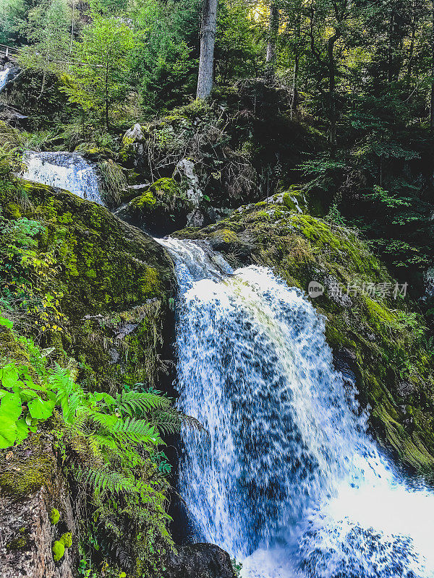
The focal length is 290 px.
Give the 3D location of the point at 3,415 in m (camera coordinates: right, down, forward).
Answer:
(-0.79, 0.47, 1.08)

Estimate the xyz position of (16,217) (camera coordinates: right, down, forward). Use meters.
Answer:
(-2.09, -0.75, 3.04)

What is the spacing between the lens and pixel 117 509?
74.6 inches

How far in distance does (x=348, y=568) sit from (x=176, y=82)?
13626 mm

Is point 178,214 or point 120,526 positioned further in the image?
point 178,214

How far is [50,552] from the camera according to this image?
1234mm

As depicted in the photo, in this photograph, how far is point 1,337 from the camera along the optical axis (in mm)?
1923

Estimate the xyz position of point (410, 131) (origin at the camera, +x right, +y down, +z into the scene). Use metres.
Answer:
(6.05, -4.92, 9.10)

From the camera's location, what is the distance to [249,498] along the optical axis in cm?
368

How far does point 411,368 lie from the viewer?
609 centimetres

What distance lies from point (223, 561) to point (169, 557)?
23.8 inches

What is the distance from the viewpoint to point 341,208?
9.62 meters

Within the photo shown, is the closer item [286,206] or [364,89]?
[286,206]

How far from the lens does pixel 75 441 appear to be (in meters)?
1.65

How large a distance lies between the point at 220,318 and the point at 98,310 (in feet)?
6.10

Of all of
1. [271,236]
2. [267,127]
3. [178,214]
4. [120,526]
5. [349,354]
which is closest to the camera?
[120,526]

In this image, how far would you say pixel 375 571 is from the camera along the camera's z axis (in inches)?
116

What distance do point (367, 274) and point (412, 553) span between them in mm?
5673

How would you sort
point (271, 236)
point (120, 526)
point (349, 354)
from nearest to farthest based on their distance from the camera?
point (120, 526) → point (349, 354) → point (271, 236)

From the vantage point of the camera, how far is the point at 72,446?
1.62 meters

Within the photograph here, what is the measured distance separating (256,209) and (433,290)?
5.43m

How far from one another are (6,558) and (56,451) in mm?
530

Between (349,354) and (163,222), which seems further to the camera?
(163,222)
